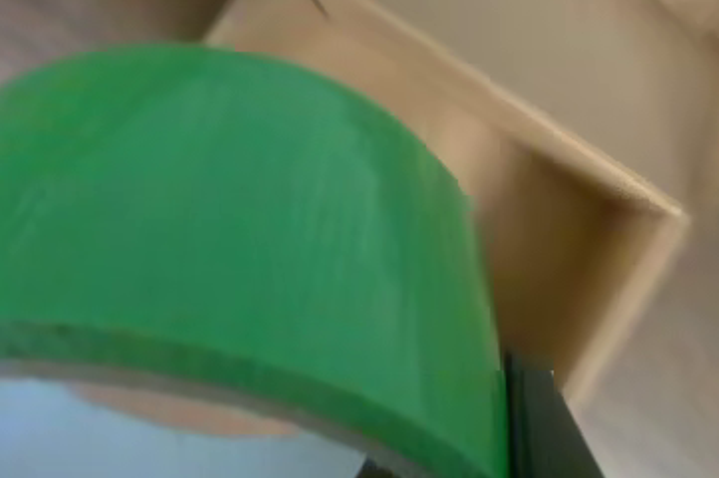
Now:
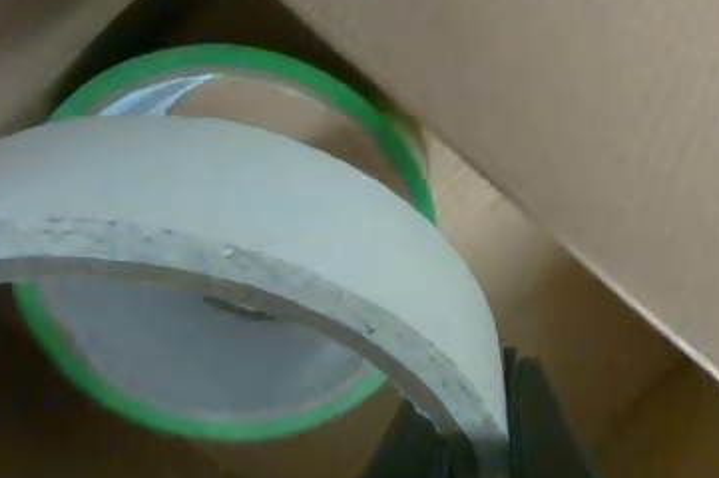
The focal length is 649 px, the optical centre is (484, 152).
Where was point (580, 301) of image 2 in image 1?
[541, 190]
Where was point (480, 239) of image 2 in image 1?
[477, 156]
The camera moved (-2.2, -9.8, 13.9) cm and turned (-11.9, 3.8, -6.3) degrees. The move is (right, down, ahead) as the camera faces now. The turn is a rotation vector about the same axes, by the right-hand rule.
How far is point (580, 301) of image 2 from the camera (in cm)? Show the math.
In image 1: (541, 190)
Lens distortion: small
Corrected for the turn = (541, 190) rotated by (11.9, -3.8, 6.3) degrees = (501, 58)
Shift in y = 58 − 301 = -243 px
Pixels from centre = 58 − 152 = -94 px
Depth = (focal length × move down − pixels from centre × move ahead) / shift = (649 × (-9.8) − (-94) × 13.9) / (-243) = (-6360.2 − (-1306.6)) / (-243) = -5053.6 / (-243) = 20.8 cm
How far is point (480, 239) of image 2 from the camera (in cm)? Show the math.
In image 1: (477, 156)
Lens distortion: small
Corrected for the turn = (477, 156) rotated by (11.9, -3.8, 6.3) degrees = (440, 16)
Shift in y = 16 − 239 = -223 px
Pixels from centre = 16 − 152 = -136 px
Depth = (focal length × move down − pixels from centre × move ahead) / shift = (649 × (-9.8) − (-136) × 13.9) / (-223) = (-6360.2 − (-1890.4)) / (-223) = -4469.8 / (-223) = 20.0 cm
